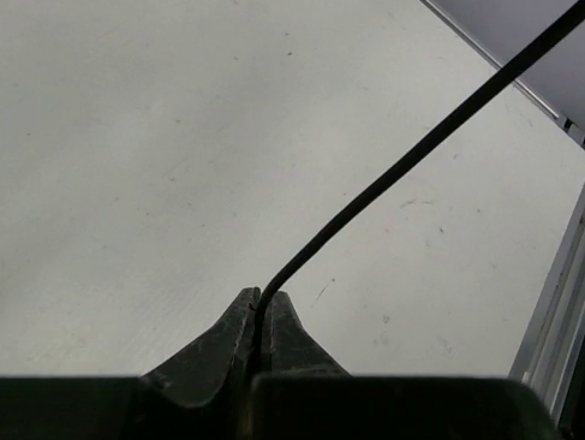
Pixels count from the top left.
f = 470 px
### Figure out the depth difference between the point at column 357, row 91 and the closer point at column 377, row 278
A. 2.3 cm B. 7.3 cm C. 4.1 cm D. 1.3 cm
B. 7.3 cm

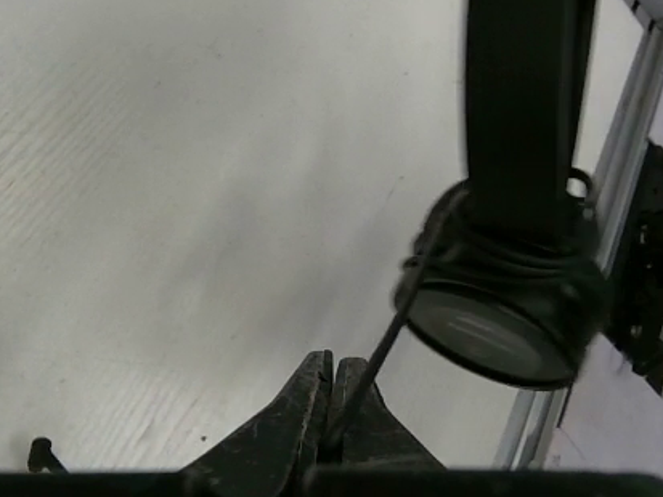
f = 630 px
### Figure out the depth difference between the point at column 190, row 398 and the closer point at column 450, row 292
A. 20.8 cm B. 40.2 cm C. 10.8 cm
C. 10.8 cm

